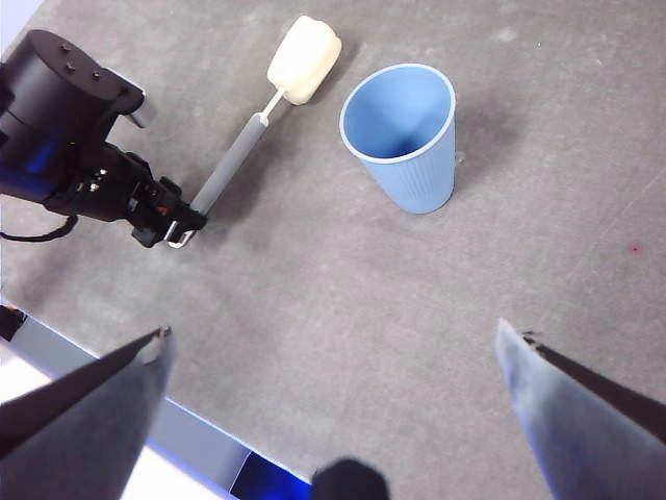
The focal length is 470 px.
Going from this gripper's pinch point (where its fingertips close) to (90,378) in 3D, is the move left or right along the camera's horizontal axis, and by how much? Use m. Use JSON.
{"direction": "left", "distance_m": 0.051}

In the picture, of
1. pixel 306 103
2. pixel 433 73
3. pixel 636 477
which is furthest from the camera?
pixel 306 103

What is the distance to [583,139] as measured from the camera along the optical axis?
391mm

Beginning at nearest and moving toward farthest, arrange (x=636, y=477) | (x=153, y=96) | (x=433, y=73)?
(x=636, y=477) < (x=433, y=73) < (x=153, y=96)

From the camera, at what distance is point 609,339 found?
0.330 metres

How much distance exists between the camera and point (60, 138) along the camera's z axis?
31.6 centimetres

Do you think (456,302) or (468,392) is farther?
(456,302)

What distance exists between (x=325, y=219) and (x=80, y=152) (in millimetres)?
206

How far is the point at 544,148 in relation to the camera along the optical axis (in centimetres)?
39.9

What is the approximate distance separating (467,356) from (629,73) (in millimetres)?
278

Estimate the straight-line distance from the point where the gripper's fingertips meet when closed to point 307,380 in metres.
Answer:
0.271

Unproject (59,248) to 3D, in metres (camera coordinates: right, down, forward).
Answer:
(-0.323, 0.000, 0.541)

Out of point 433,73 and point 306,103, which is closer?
point 433,73

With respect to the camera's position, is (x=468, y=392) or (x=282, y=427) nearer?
(x=468, y=392)

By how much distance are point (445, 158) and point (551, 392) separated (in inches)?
10.19

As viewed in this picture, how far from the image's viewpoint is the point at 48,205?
351 mm

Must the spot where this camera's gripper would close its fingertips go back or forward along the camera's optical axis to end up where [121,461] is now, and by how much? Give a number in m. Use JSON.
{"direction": "back", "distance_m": 0.033}

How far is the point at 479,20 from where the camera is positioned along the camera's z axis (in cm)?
47.5

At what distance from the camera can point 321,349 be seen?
39.6 centimetres

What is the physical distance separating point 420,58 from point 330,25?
12.8 cm

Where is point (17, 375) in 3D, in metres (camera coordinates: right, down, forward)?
(-0.345, 0.135, 0.500)

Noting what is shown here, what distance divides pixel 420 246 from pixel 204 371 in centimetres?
22.3

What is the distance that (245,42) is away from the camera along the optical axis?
576 mm

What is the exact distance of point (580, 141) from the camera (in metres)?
0.392

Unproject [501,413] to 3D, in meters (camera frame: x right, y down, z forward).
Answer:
(0.113, 0.117, 0.335)

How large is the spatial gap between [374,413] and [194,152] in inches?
13.67

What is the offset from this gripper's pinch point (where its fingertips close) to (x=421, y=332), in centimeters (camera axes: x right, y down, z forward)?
(6.4, 4.1, 24.0)
